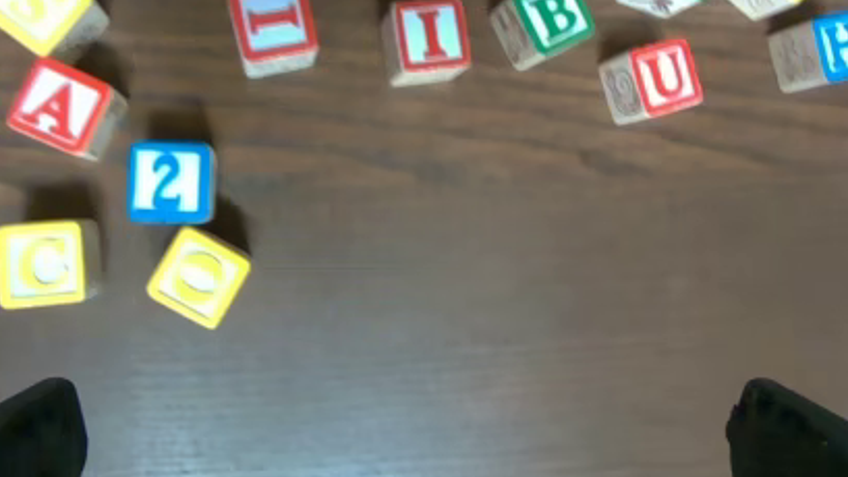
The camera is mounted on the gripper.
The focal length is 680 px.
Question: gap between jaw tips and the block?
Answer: 0.21 m

